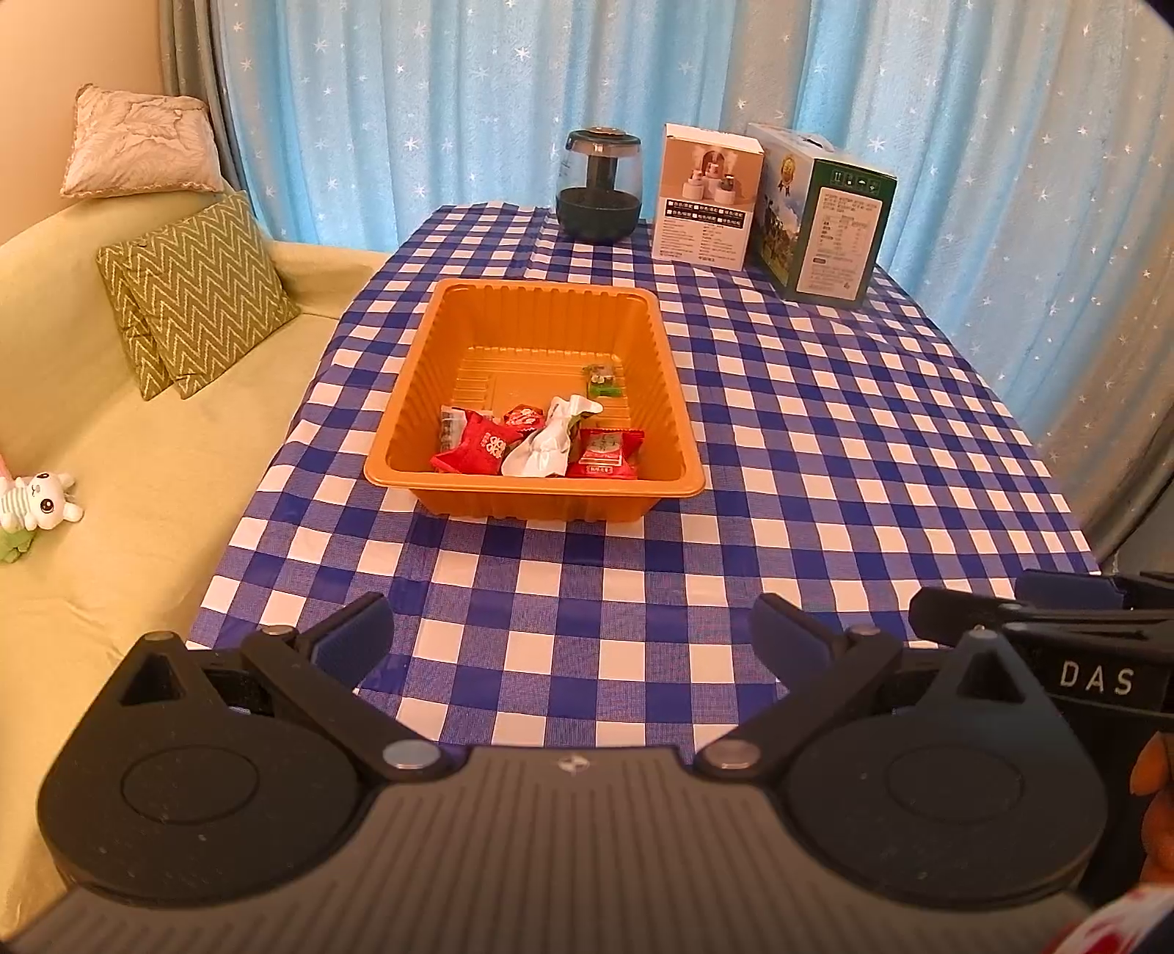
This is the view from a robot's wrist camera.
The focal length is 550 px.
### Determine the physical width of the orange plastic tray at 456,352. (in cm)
21.6 cm.

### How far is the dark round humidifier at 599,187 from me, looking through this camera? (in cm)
71.7 cm.

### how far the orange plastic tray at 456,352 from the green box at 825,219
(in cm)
48.2 cm.

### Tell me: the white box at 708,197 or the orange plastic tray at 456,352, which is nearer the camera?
The orange plastic tray.

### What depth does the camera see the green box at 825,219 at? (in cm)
59.0 cm.

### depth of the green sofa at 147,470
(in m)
0.818 m.

